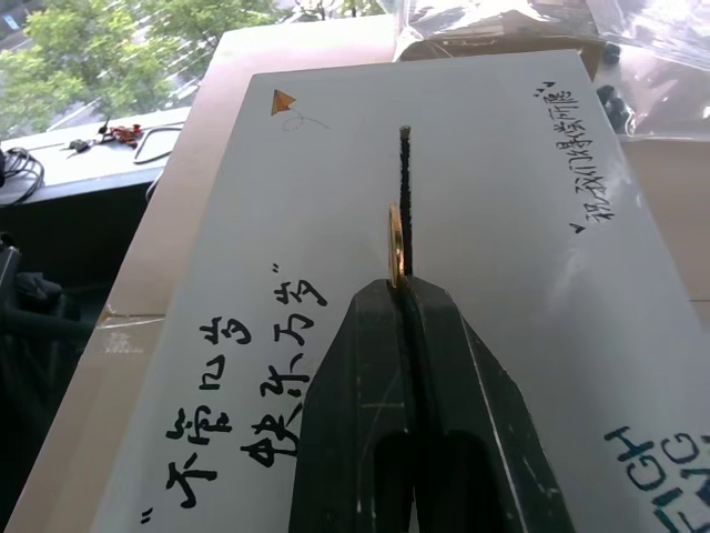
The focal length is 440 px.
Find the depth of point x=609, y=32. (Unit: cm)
I'd say 30.0cm.
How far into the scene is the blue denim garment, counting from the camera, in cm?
I don't see any blue denim garment in this image.
